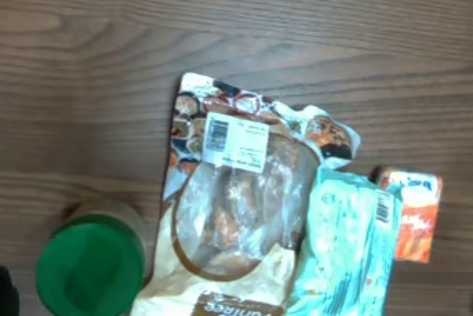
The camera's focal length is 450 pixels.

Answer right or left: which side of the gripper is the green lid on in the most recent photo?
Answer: left
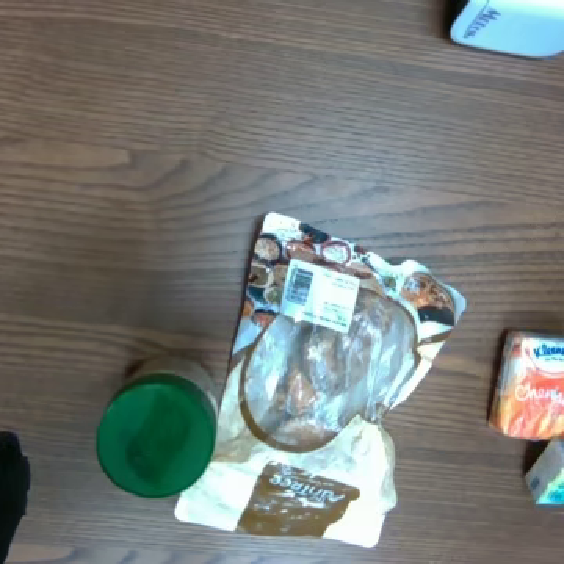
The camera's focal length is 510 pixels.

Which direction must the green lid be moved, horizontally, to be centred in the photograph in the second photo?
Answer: right
